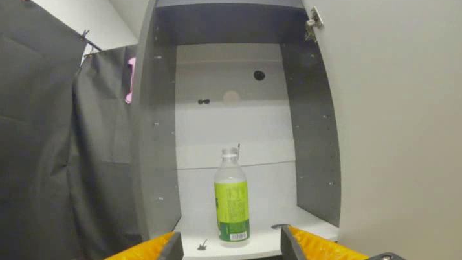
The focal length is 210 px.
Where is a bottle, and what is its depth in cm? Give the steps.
Location: (230, 179)
Edge pixels: (215, 195), (247, 193)
Apparent size = sqrt((247 - 215)^2 + (195 - 193)^2) = 32 px
Actual size: about 6.1 cm
Depth = focal length * actual size / apparent size = 210 * 6.1 / 32 = 40.0 cm
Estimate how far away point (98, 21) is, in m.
1.810
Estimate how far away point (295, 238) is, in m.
0.117
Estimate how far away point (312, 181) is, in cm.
51.3
